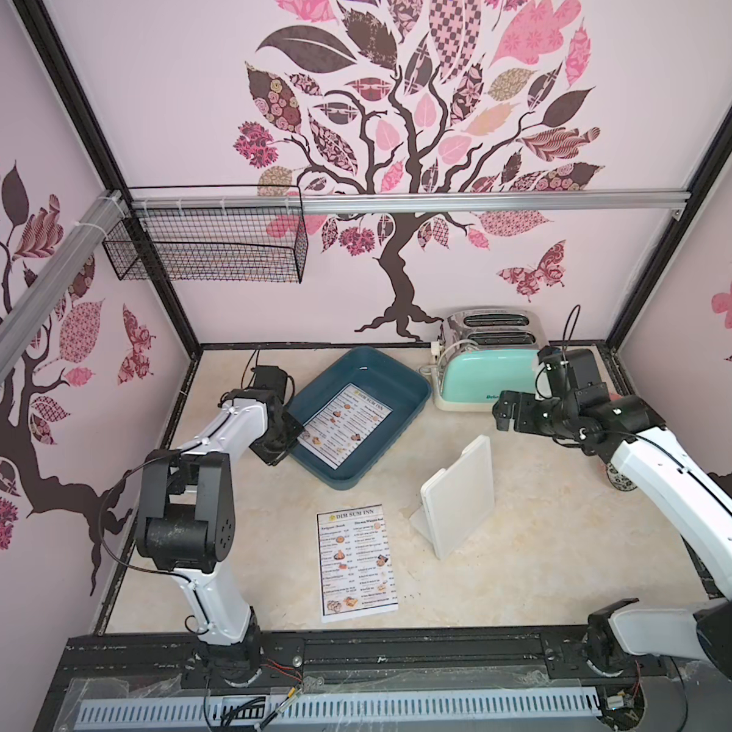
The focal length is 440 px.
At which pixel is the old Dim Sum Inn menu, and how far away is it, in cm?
(355, 557), 87.1 cm
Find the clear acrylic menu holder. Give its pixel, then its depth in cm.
(457, 500), 75.5 cm
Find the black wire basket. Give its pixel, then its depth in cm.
(205, 236), 96.7 cm
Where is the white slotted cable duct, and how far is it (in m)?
(588, 700), 0.719 m
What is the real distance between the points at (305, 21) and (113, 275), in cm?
57.1
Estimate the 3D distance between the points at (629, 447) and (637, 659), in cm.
42.0
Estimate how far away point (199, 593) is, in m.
0.550
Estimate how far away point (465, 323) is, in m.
1.036
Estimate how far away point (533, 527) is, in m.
0.906
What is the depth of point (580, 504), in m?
0.941
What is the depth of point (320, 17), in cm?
71.9
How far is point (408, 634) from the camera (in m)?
0.790
